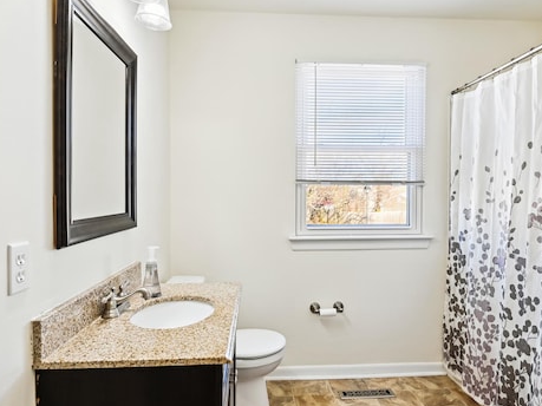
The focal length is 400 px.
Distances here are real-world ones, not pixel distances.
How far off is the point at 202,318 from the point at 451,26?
2.57m

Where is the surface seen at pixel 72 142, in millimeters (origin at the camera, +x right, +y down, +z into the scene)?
(-616, -188, 1264)

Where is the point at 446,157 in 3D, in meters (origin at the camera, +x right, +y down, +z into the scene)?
(1.24, -0.32, 2.75)

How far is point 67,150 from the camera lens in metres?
1.20

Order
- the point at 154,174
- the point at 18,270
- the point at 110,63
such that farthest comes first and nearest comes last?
the point at 154,174 → the point at 110,63 → the point at 18,270

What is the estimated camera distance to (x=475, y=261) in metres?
2.36

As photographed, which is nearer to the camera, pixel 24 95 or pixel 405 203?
pixel 24 95

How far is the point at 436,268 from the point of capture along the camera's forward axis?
9.00 feet

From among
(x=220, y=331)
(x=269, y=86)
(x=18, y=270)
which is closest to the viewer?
(x=18, y=270)

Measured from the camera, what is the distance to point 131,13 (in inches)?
75.2

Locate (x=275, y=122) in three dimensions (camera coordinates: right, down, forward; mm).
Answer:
(35, -543, 2691)

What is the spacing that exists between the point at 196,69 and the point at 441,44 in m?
1.69

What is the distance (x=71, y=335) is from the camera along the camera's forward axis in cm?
121

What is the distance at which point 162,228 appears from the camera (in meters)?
2.46

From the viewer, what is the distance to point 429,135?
2.75 metres

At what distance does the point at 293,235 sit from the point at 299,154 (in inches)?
21.9

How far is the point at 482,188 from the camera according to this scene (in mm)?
2299

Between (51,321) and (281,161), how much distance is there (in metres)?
1.83

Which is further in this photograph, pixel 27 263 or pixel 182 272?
pixel 182 272

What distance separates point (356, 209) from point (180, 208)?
121 cm

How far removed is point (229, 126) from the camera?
8.80 feet

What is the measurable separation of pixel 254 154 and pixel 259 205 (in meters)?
0.35

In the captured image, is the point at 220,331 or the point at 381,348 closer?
the point at 220,331
